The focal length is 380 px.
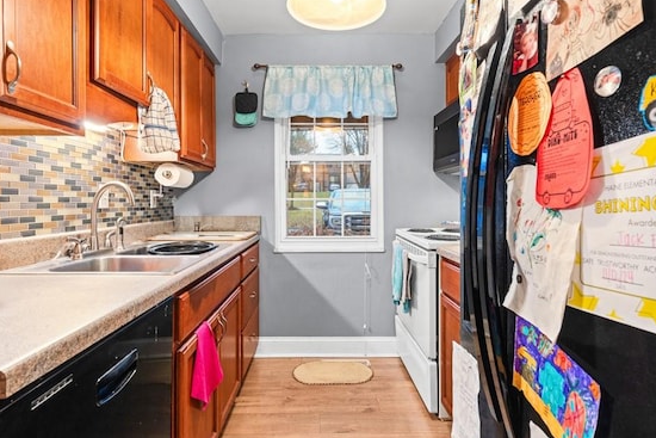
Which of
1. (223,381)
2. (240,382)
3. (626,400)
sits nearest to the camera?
(626,400)

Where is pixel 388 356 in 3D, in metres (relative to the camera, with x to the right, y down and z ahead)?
(0.46, 1.05, 2.99)

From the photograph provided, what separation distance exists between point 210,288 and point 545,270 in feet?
4.44

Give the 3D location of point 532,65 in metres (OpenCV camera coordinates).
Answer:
(0.35, -0.26, 0.66)

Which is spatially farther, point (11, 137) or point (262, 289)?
point (262, 289)

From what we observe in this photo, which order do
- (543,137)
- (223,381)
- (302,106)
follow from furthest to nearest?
1. (302,106)
2. (223,381)
3. (543,137)

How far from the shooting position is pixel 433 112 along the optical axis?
10.0ft

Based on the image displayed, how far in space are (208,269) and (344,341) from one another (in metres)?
1.76

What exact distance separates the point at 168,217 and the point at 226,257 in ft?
4.28

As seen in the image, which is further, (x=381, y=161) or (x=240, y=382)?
(x=381, y=161)

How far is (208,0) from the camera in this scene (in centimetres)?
250

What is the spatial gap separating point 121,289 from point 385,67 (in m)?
2.54

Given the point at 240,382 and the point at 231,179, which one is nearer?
the point at 240,382

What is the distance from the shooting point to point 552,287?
596mm

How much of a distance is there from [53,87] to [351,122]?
7.30 ft

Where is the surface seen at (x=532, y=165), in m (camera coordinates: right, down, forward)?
(0.35, -0.09, 0.66)

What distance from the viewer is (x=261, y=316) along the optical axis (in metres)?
3.06

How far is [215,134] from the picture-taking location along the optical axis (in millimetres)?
2979

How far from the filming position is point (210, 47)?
267cm

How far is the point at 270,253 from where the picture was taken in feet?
10.0

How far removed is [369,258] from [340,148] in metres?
0.91

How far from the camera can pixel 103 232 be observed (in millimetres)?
1994

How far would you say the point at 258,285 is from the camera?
2.99 meters
